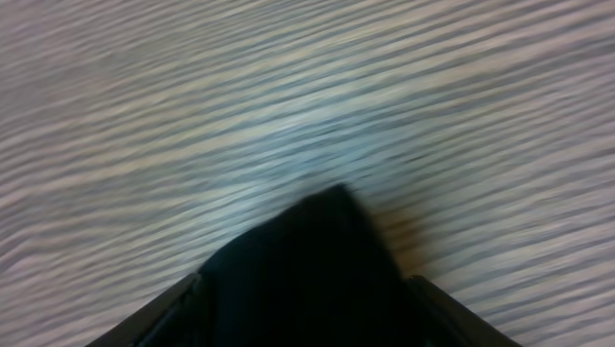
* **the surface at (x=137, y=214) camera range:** 0.111 metres
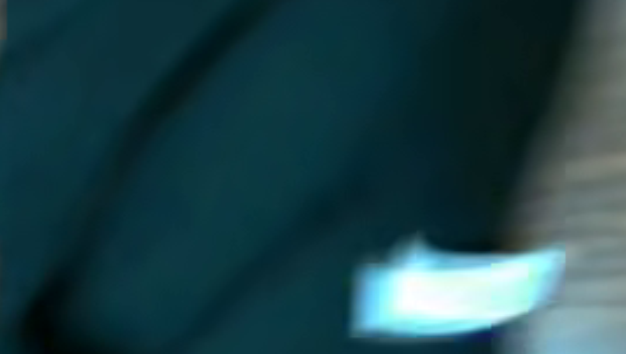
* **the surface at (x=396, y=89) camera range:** 0.219 metres
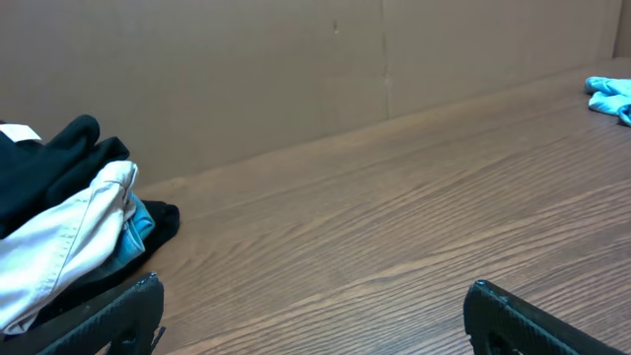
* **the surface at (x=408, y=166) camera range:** 0.506 metres
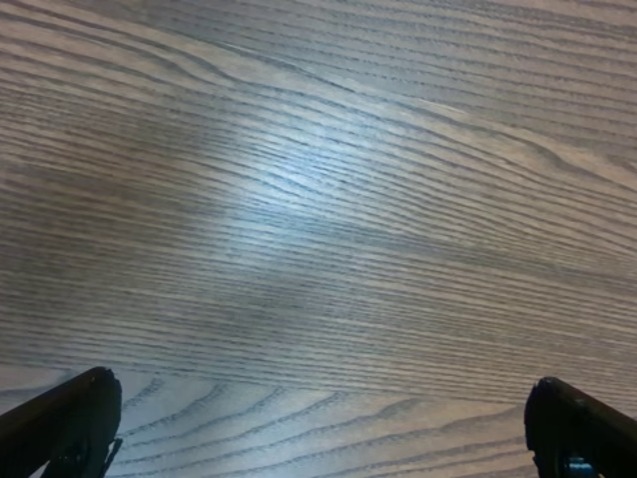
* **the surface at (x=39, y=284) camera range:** 0.195 metres
